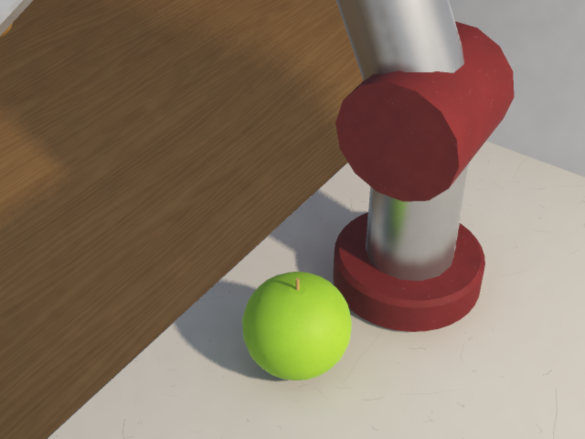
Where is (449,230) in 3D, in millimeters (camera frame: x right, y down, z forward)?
(121, 9, 704)

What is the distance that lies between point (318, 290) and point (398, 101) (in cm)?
15.0

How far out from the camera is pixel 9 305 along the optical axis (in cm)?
165.8

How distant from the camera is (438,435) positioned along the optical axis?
65.3 centimetres

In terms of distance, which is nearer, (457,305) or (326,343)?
(326,343)

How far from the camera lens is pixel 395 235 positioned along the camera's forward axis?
70.2 centimetres

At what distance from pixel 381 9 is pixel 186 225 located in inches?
50.09

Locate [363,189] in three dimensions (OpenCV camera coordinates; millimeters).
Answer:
(67, -28, 871)

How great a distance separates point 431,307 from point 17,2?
0.422 meters

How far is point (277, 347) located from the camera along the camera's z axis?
64.7 cm

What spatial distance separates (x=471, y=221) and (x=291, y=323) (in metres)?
0.262

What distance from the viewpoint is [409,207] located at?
0.678 metres

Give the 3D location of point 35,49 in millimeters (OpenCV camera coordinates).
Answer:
(-656, -433, 2355)

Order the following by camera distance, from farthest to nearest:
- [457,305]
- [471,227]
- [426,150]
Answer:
1. [471,227]
2. [457,305]
3. [426,150]

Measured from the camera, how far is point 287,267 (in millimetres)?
787

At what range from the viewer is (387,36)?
23.83 inches

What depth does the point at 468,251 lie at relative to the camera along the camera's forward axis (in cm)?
75.3

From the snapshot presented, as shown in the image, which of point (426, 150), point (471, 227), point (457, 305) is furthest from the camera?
point (471, 227)

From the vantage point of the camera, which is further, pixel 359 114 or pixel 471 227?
pixel 471 227

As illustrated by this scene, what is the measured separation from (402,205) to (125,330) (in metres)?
1.025

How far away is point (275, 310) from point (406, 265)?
0.406ft

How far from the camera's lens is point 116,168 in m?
1.972

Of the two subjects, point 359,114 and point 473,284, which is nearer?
point 359,114
